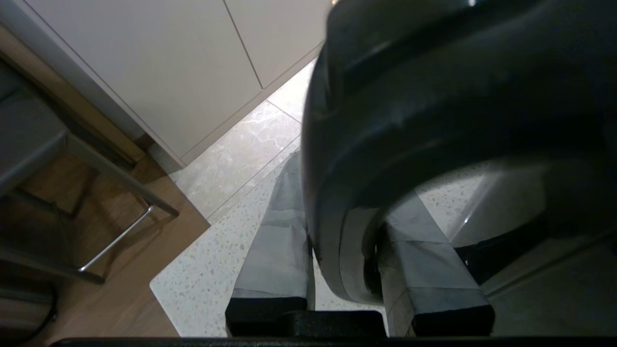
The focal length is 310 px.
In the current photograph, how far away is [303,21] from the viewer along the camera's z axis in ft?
4.868

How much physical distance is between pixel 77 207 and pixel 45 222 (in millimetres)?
176

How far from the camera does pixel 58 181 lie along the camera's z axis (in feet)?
5.531

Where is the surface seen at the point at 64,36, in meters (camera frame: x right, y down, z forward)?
(-0.729, -0.420, 0.930)

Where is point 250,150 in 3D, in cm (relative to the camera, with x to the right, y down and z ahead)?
(-26.9, -12.6, 148.6)

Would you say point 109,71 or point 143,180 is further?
point 143,180

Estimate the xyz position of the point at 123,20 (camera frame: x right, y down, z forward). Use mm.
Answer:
(-596, -504, 1002)

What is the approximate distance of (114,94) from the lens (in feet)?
3.691

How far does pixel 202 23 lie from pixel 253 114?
0.509 m

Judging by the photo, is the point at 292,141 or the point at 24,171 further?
the point at 292,141

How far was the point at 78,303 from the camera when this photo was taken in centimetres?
127.2

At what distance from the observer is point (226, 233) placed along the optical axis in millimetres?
282

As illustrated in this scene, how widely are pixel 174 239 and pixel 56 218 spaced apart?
65.3cm

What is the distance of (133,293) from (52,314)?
1.228 feet

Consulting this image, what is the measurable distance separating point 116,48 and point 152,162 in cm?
67.3

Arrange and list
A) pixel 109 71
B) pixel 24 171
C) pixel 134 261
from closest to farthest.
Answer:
pixel 24 171 → pixel 109 71 → pixel 134 261

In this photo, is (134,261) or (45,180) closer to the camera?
(134,261)

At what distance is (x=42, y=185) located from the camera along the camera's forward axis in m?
1.696

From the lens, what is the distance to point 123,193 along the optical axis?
5.032 feet

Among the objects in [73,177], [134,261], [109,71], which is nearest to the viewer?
[109,71]

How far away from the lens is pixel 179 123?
137.2 cm

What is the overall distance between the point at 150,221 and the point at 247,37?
36.26 inches

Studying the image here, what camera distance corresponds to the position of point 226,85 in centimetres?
141.0
